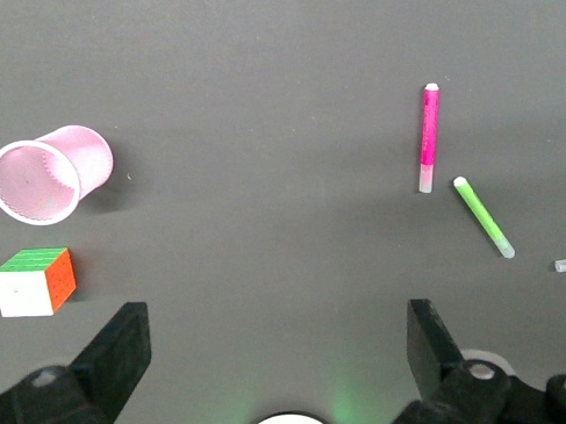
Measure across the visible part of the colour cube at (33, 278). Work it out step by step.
Real size: about 8.4 cm
Endpoints: (32, 248), (36, 316)
Apparent size = sqrt((36 - 32)^2 + (316 - 248)^2) = 68 px
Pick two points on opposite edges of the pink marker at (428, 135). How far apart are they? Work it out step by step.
Real size: about 13.3 cm
Endpoints: (424, 192), (432, 83)
Apparent size = sqrt((432 - 424)^2 + (192 - 83)^2) = 109 px
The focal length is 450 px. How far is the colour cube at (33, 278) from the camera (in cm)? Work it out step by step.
Distance from the camera = focal length * real size / apparent size = 450 * 8.4 / 68 = 55.6 cm
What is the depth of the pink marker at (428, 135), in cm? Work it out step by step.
Distance from the camera = focal length * real size / apparent size = 450 * 13.3 / 109 = 54.9 cm
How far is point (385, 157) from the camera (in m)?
0.546
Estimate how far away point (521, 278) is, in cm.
59.5
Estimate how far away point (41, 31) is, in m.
0.499
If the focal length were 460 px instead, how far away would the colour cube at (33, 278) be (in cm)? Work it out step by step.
Distance from the camera = focal length * real size / apparent size = 460 * 8.4 / 68 = 56.8 cm
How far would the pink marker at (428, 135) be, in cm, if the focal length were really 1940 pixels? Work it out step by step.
Distance from the camera = focal length * real size / apparent size = 1940 * 13.3 / 109 = 236.7 cm
